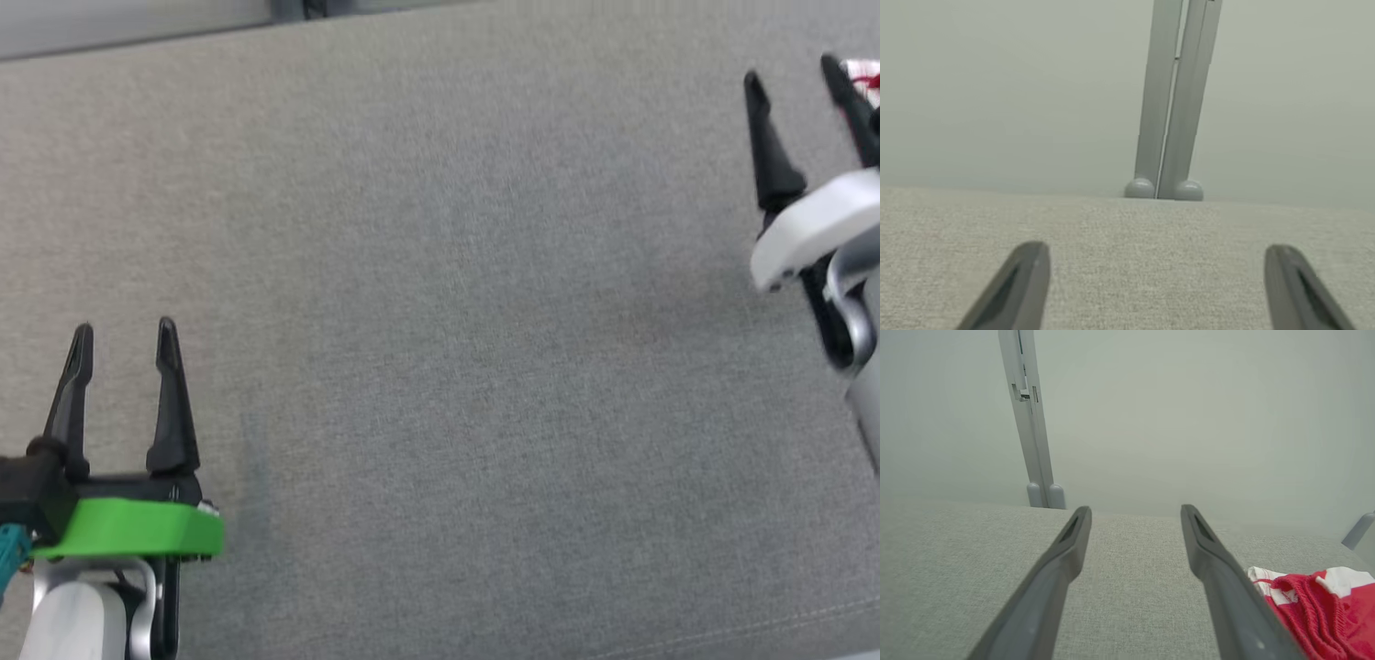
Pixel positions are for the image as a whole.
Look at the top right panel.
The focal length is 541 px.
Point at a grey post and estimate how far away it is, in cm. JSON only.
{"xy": [1197, 24], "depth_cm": 61.5}
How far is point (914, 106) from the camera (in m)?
0.631
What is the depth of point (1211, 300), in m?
0.283
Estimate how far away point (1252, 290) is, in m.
0.294
